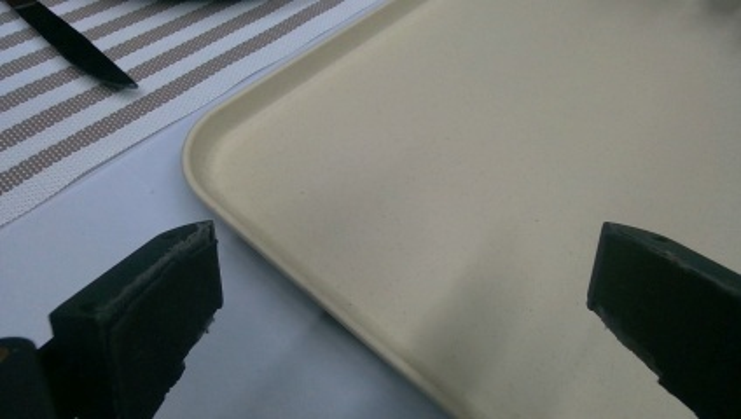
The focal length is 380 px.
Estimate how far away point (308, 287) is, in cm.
12.5
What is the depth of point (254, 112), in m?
0.175
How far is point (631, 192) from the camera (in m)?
0.171
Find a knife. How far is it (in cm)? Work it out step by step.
Location: (72, 46)
Opposite edges: (61, 54), (80, 33)
Size in pixels = √((80 − 61)² + (54 − 33)²) = 28 px
Actual size ≈ 1.5 cm
Distance = focal length × actual size ÷ size in pixels = 380 × 1.5 ÷ 28 = 20.4 cm
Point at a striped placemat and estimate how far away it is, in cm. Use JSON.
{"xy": [194, 46], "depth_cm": 20.7}
